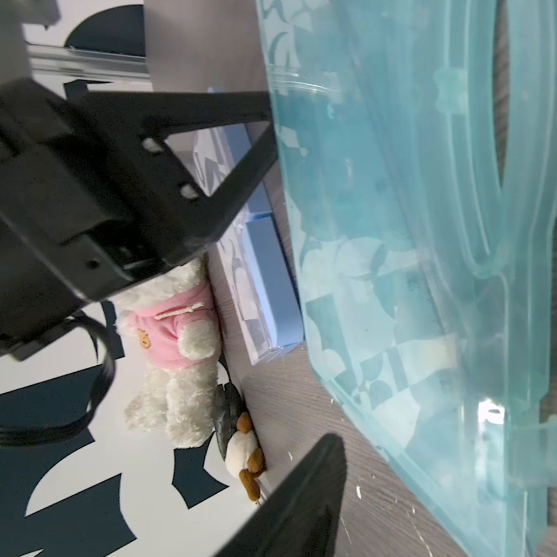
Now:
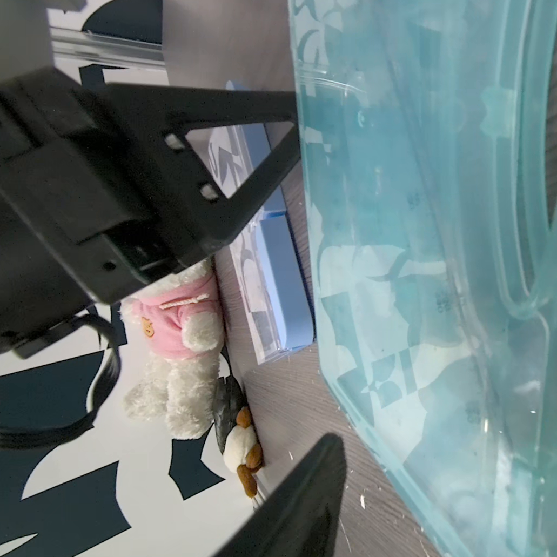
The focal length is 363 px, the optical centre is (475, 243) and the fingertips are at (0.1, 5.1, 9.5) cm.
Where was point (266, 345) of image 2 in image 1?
[258, 345]
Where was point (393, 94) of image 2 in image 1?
[356, 86]
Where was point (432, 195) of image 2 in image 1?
[397, 180]
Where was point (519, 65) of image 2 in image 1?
[466, 47]
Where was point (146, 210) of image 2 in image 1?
[128, 211]
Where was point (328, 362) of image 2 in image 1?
[316, 354]
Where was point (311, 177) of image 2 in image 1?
[289, 174]
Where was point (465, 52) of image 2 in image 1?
[417, 37]
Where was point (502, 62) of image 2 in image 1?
[450, 44]
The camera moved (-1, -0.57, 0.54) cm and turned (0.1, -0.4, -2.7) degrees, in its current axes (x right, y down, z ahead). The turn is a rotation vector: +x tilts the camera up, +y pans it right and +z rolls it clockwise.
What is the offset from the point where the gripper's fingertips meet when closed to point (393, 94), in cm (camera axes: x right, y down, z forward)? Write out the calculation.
Match in image 1: (356, 86)
Lens distortion: small
Without the rotation = (356, 86) rotated by (-0.1, 0.4, 2.7) degrees = (366, 82)
Shift in x = 366 - 393 = -27 px
Pixels from centre = 366 - 475 = -109 px
Depth = (focal length × move right - pixels from centre × move ahead) / shift = (363 × (-1) - (-109) × 0.54) / (-27) = (-363 - (-58.86)) / (-27) = -304.14 / (-27) = 11.3 cm
Right of the camera ≈ -2.5 cm
Down from the camera ≈ -4.3 cm
Offset = (right, down, depth) - fingertips = (-2.5, -4.3, 11.3) - (0.1, 5.1, 9.5) = (-2.6, -9.4, 1.8) cm
Would the fingertips close on that exact spot? no
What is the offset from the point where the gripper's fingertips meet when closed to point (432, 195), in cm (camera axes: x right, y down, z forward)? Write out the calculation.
Match in image 1: (397, 180)
Lens distortion: small
Without the rotation = (397, 180) rotated by (-0.1, 0.4, 2.7) degrees = (403, 177)
Shift in x = 403 - 432 = -29 px
Pixels from centre = 403 - 475 = -72 px
Depth = (focal length × move right - pixels from centre × move ahead) / shift = (363 × (-1) - (-72) × 0.54) / (-29) = (-363 - (-38.88)) / (-29) = -324.12 / (-29) = 11.2 cm
Right of the camera = (x - centre x) × depth / focal length = (432 - 475) × 11.2 / 363 = -1.3 cm
Down from the camera = (y - centre y) × depth / focal length = (195 - 243) × 11.2 / 363 = -1.5 cm
Offset = (right, down, depth) - fingertips = (-1.3, -1.5, 11.2) - (0.1, 5.1, 9.5) = (-1.4, -6.6, 1.7) cm
Would the fingertips close on that exact spot? no
